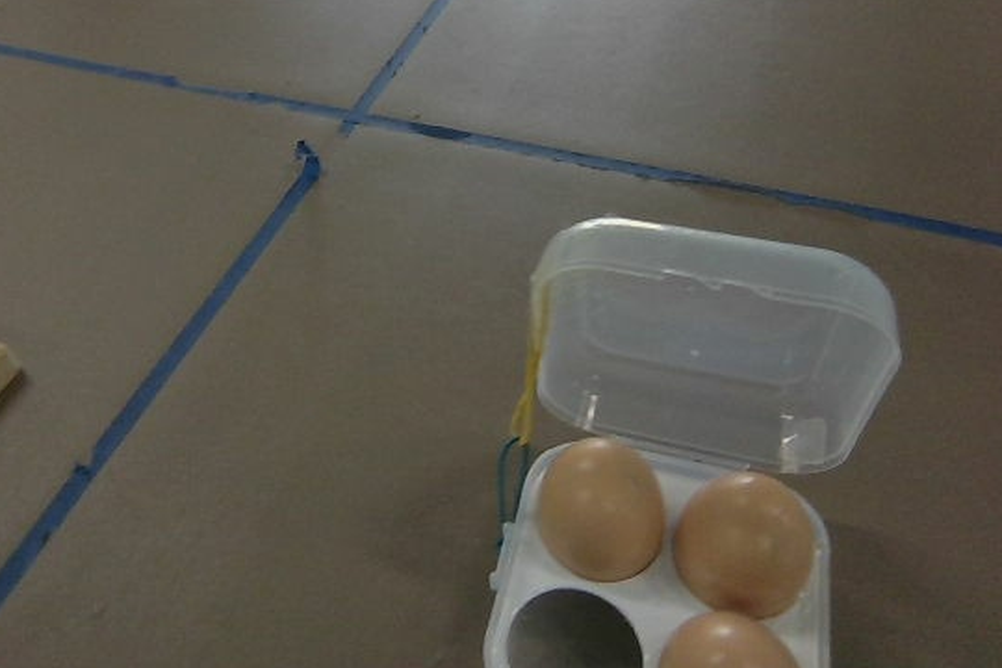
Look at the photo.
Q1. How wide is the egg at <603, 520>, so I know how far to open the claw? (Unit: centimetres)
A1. 4.0 cm

